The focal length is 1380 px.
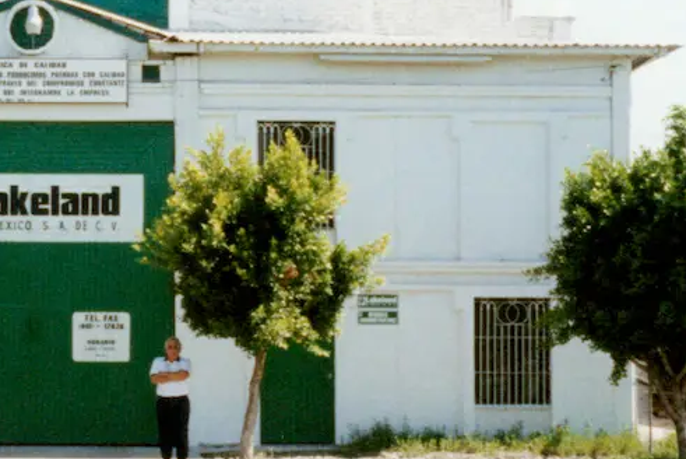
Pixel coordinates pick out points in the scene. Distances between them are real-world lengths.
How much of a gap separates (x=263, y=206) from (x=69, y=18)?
5164 mm

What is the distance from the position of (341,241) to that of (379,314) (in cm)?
237

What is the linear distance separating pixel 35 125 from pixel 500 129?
699 centimetres

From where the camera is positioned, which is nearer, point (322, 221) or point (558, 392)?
point (322, 221)

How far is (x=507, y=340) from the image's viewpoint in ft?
68.7

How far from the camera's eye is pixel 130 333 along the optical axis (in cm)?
2009

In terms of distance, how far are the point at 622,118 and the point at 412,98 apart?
10.4 feet

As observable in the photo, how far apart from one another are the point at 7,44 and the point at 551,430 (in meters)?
9.91

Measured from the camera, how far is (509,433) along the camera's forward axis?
20705mm

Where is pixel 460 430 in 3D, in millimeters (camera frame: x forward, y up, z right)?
(20669, -2963, 1726)

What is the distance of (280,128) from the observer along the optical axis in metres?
20.6

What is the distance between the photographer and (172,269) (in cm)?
1732

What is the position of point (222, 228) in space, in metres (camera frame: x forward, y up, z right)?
(17.04, 0.01, -1.49)

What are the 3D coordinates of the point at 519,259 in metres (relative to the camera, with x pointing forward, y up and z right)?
(20.86, -0.44, 2.62)

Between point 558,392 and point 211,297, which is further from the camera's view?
point 558,392

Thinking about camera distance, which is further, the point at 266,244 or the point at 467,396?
the point at 467,396

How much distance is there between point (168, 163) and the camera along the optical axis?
20.3 metres

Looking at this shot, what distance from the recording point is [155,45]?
1992 cm

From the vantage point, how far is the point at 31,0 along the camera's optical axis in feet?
65.5

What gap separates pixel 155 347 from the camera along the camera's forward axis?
20141 mm

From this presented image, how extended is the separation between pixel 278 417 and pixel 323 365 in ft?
3.30
